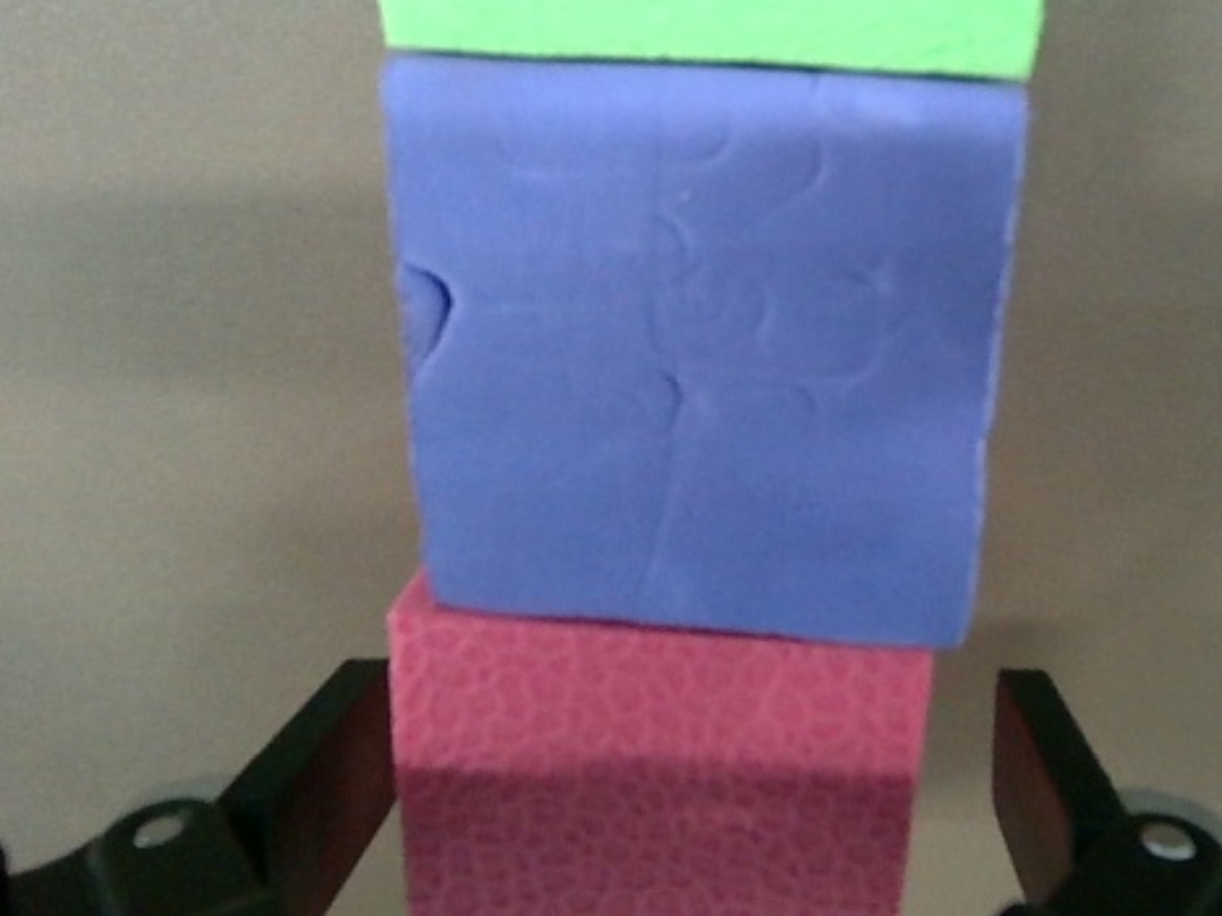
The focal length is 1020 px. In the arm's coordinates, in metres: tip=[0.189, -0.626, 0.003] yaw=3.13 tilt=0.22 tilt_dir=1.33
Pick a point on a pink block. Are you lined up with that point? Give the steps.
Pink block: at (616, 789)
Where the gripper would land: (698, 719)
Offset right in the image ≈ -0.005 m
Offset up in the image ≈ 0.022 m, ignoring height (the point only appears below the landing spot because of the viewpoint)
Image right, in the arm's axes = (cos(yaw), sin(yaw)) = (cos(3.13), sin(3.13)) = (-1.000, 0.012)
Image up, in the arm's axes = (-sin(yaw), cos(yaw)) = (-0.012, -1.000)
Move = offset right × image right + offset up × image up = -0.005 × (-1.000, 0.012) + 0.022 × (-0.012, -1.000) = (0.005, -0.022) m
Target = tip + move = (0.189, -0.626) + (0.005, -0.022) = (0.194, -0.648) m
Length of the move = √(0.005² + (-0.022)²) = 0.023 m
Lined up (within 0.02 m)? 0.023 ≥ 0.02, so no
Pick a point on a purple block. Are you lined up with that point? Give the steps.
Purple block: at (705, 291)
Where the gripper would land: (698, 719)
Offset right in the image ≈ 0.008 m
Offset up in the image ≈ 0.083 m
Image right, in the arm's axes = (cos(yaw), sin(yaw)) = (cos(3.13), sin(3.13)) = (-1.000, 0.012)
Image up, in the arm's axes = (-sin(yaw), cos(yaw)) = (-0.012, -1.000)
Move = offset right × image right + offset up × image up = 0.008 × (-1.000, 0.012) + 0.083 × (-0.012, -1.000) = (-0.009, -0.083) m
Target = tip + move = (0.189, -0.626) + (-0.009, -0.083) = (0.180, -0.709) m
Length of the move = √((-0.009)² + (-0.083)²) = 0.083 m
Lined up (within 0.02 m)? 0.083 ≥ 0.02, so no
